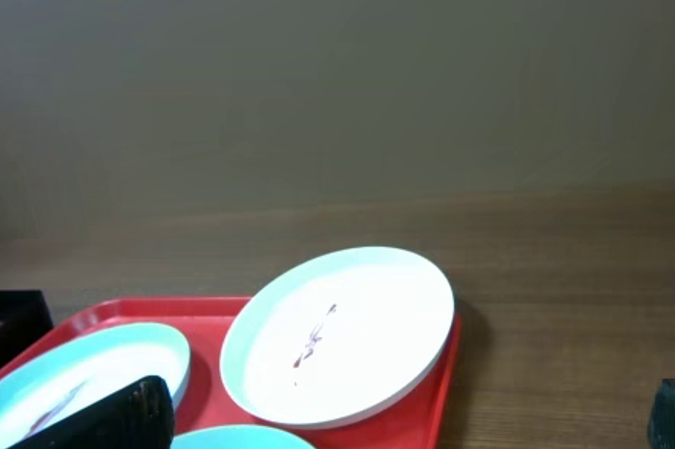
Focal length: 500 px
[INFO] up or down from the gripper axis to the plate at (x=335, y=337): down
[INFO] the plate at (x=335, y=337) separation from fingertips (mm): 311
